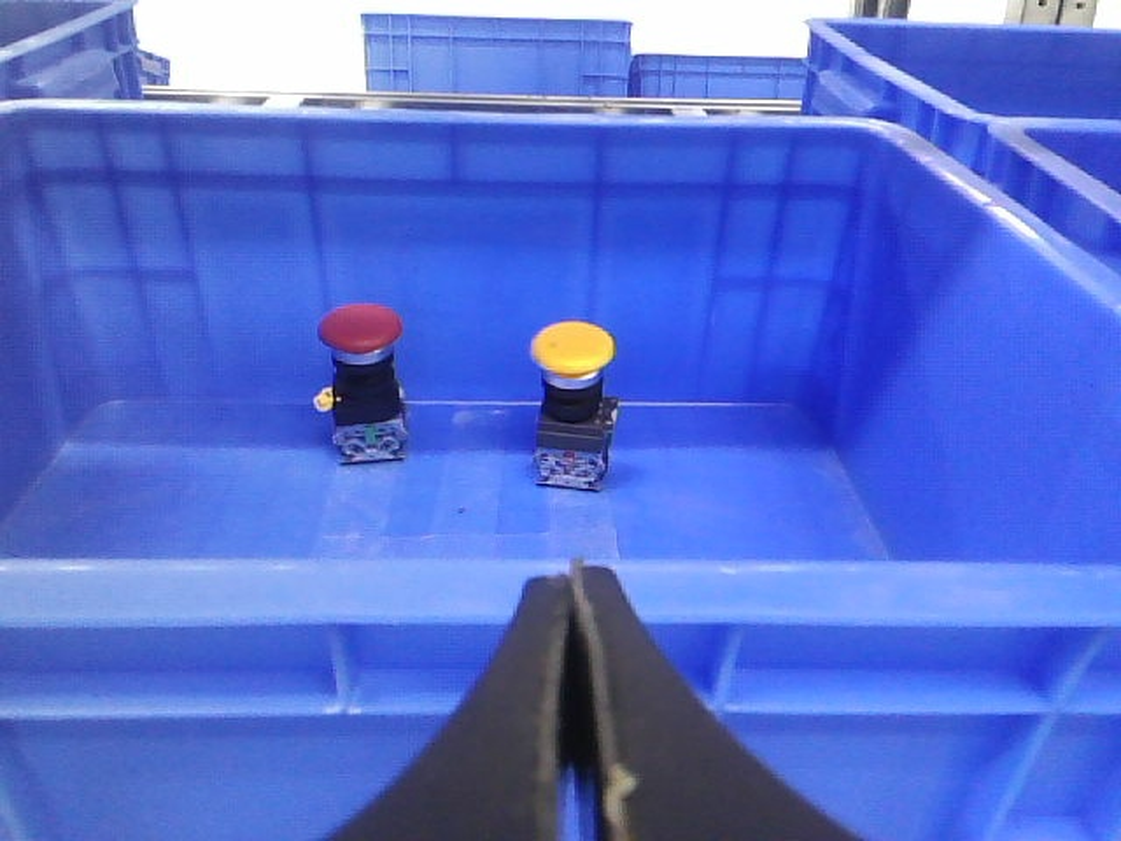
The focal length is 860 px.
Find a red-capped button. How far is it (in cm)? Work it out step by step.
Position in the image: (356, 328)
Edge pixels: (319, 328), (401, 328)
Apparent size = 401 - 319 = 82 px
True size ≈ 3.8 cm
Distance = focal length × true size / apparent size = 860 × 3.8 / 82 = 39.9 cm
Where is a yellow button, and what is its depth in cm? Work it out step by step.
Position in the image: (570, 349)
Edge pixels: (531, 349), (613, 349)
Apparent size = 613 - 531 = 82 px
True size ≈ 3.7 cm
Distance = focal length × true size / apparent size = 860 × 3.7 / 82 = 38.8 cm
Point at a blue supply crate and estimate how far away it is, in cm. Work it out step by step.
Position in the image: (423, 53)
Edge pixels: (366, 52), (630, 58)
Apparent size = √((630 - 366)² + (58 - 52)²) = 264 px
True size ≈ 42.7 cm
Distance = focal length × true size / apparent size = 860 × 42.7 / 264 = 139.1 cm
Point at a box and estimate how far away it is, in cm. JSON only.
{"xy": [63, 51], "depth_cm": 55.9}
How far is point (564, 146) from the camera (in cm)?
41.1
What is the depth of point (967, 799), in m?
0.193
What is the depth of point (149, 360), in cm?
46.2
